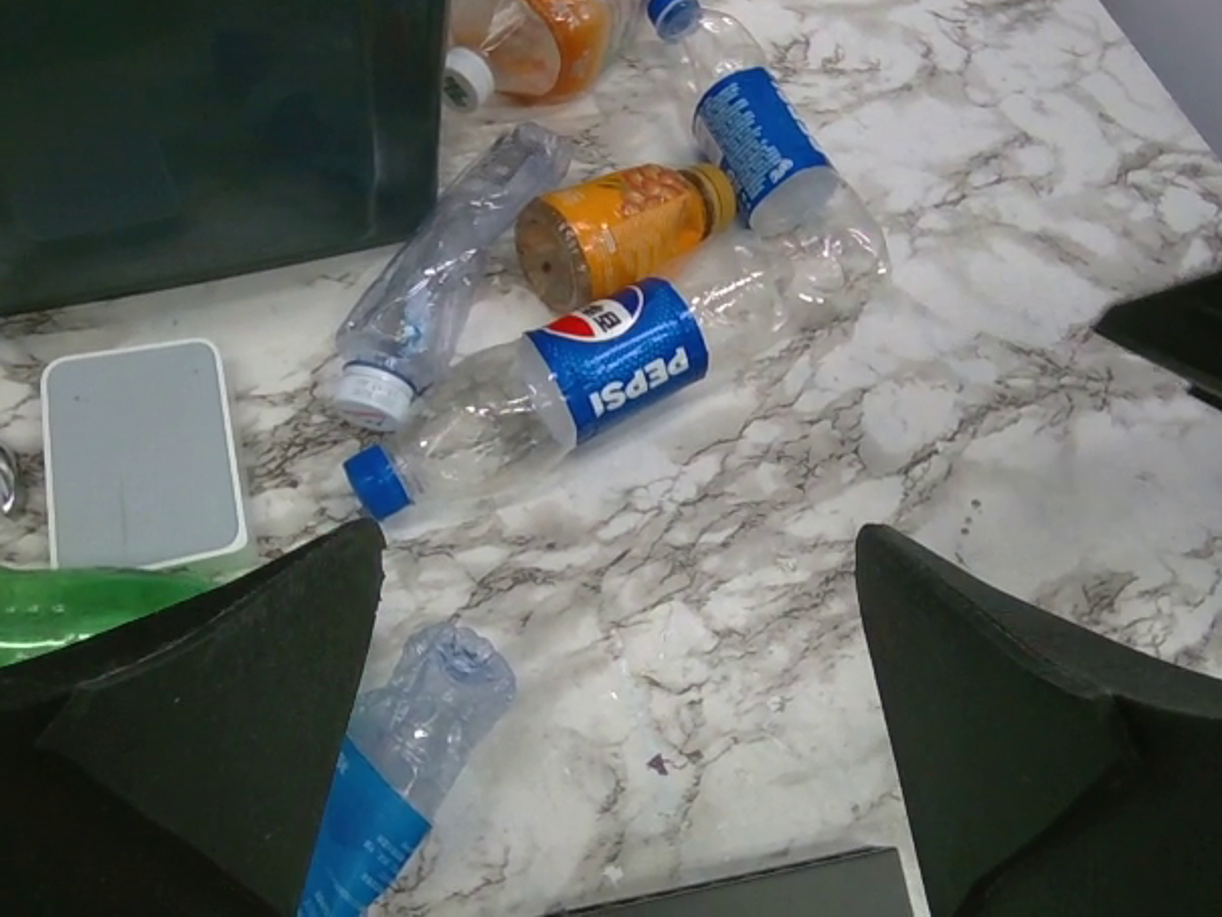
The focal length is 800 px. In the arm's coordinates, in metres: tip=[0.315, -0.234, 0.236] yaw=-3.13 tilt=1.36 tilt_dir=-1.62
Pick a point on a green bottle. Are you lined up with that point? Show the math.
Green bottle: at (51, 608)
Where the gripper would land if it went straight down: (518, 714)
Offset right in the picture: about -0.165 m
Offset up in the picture: about 0.021 m
Picture right, in the arm's axes = (cos(yaw), sin(yaw)) = (cos(-3.13), sin(-3.13)) = (-1.000, -0.012)
Picture up, in the arm's axes = (-sin(yaw), cos(yaw)) = (0.012, -1.000)
Move = offset right * picture right + offset up * picture up = -0.165 * (-1.000, -0.012) + 0.021 * (0.012, -1.000) = (0.165, -0.019) m
Goal = tip + move = (0.315, -0.234) + (0.165, -0.019) = (0.480, -0.253) m
Distance to move = sqrt(0.165^2 + (-0.019)^2) = 0.166 m
Lined up (within 0.02 m)? 0.166 >= 0.02, so no
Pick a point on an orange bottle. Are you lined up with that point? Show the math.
Orange bottle: at (541, 15)
Where the gripper would land if it went straight down: (518, 714)
Offset right in the picture: about -0.020 m, after correcting for the viewing angle (in raw pixels, the point is right of the landing spot)
Offset up in the picture: about 0.350 m
Picture right, in the arm's axes = (cos(yaw), sin(yaw)) = (cos(-3.13), sin(-3.13)) = (-1.000, -0.012)
Picture up, in the arm's axes = (-sin(yaw), cos(yaw)) = (0.012, -1.000)
Move = offset right * picture right + offset up * picture up = -0.020 * (-1.000, -0.012) + 0.350 * (0.012, -1.000) = (0.024, -0.350) m
Goal = tip + move = (0.315, -0.234) + (0.024, -0.350) = (0.339, -0.584) m
Distance to move = sqrt(0.024^2 + (-0.350)^2) = 0.351 m
Lined up (within 0.02 m)? 0.351 >= 0.02, so no
